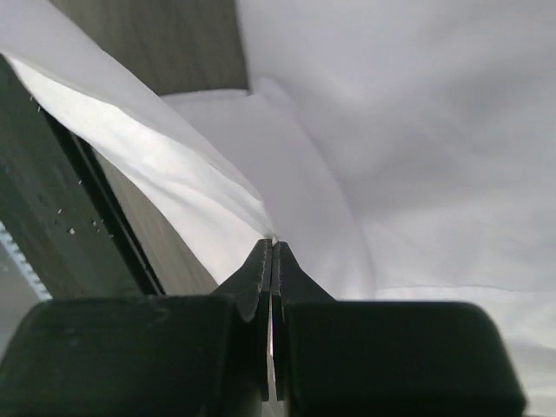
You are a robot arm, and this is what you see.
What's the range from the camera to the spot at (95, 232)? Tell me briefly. The camera sees the spot at (95, 232) at a depth of 26.1 centimetres.
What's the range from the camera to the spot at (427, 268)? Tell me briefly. The camera sees the spot at (427, 268) at a depth of 19.1 centimetres.
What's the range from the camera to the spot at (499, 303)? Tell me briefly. The camera sees the spot at (499, 303) at a depth of 18.7 centimetres.
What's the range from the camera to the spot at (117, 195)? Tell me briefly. The camera sees the spot at (117, 195) at a depth of 23.8 centimetres.
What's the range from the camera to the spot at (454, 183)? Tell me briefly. The camera sees the spot at (454, 183) at a depth of 16.7 centimetres.
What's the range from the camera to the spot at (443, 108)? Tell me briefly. The camera sees the spot at (443, 108) at a depth of 15.2 centimetres.
